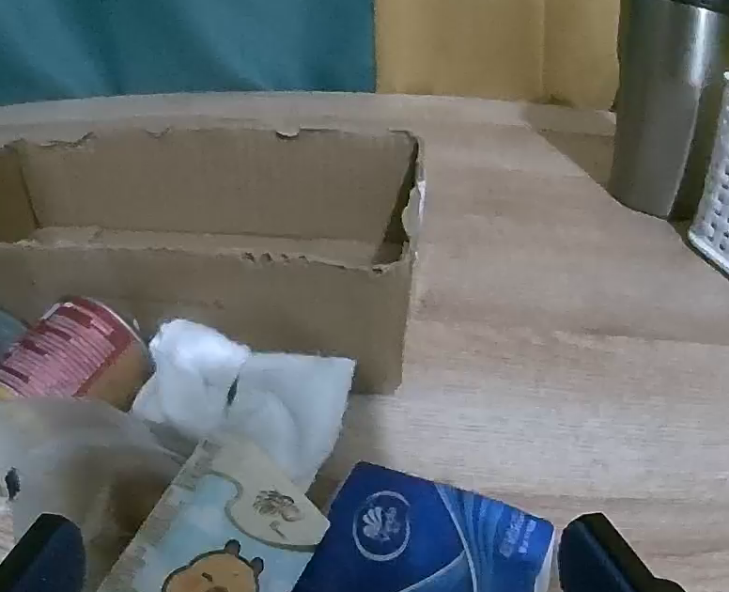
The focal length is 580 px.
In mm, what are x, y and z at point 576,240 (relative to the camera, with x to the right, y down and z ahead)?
(130, -36, 340)

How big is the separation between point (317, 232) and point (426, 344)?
10.1 cm

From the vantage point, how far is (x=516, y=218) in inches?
14.21

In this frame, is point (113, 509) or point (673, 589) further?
point (113, 509)

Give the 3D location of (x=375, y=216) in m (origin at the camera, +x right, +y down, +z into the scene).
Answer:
(0.006, -0.044, 0.317)

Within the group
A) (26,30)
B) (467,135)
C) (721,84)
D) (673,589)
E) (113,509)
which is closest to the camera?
(673,589)

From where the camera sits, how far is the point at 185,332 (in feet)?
0.706

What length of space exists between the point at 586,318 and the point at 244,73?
43.7 cm

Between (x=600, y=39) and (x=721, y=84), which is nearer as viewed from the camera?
(x=721, y=84)

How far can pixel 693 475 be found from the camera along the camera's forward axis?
0.204 m

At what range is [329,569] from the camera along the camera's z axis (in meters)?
0.153

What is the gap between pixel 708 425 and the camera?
22.3 centimetres

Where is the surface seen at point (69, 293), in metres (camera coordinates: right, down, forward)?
(-0.126, -0.003, 0.227)

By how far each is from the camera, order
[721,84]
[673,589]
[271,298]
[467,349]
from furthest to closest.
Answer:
1. [721,84]
2. [467,349]
3. [271,298]
4. [673,589]

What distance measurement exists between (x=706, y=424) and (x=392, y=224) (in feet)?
0.633

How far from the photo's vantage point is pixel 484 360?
259 mm

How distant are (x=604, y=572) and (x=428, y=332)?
0.193 metres

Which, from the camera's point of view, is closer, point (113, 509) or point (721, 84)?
point (113, 509)

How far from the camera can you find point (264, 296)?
212 mm

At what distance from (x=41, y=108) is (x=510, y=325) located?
580 millimetres

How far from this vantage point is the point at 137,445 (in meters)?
0.164

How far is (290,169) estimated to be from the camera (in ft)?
1.015

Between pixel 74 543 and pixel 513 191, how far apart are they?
0.360 metres
